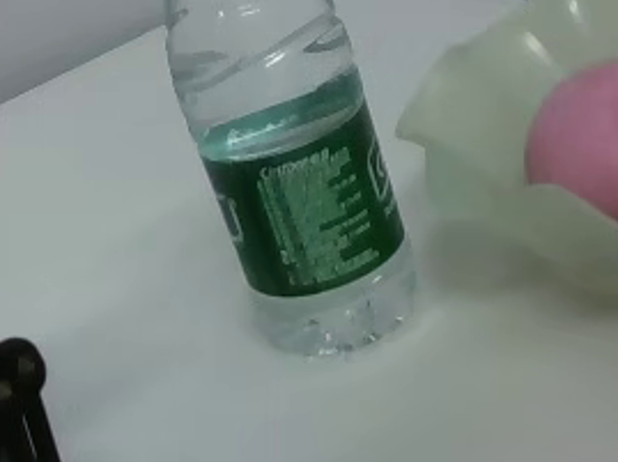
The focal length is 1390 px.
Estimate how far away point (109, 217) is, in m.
0.657
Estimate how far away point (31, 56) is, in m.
0.887
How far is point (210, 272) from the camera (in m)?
0.574
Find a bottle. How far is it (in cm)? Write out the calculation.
Pixel: (263, 70)
Edge pixels: (187, 118), (355, 62)
Apparent span = sqrt((355 - 187)**2 + (118 - 62)**2) = 177 px
True span ~ 5.7 cm
Depth = focal length * true span / apparent span = 1390 * 5.7 / 177 = 44.8 cm
